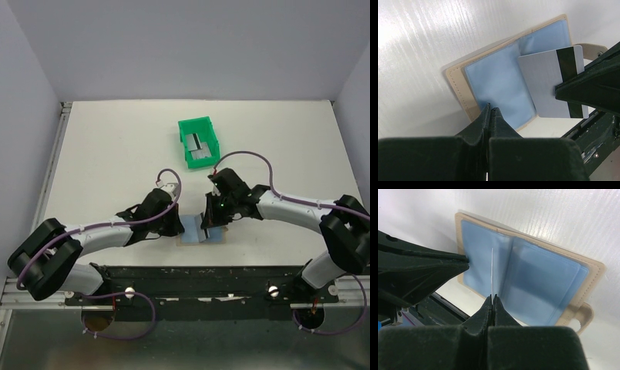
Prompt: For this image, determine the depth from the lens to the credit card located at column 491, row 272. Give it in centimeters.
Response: 17.7 cm

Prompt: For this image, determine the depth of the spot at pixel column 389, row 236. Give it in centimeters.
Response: 13.8 cm

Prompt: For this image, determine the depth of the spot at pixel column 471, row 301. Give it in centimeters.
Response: 23.9 cm

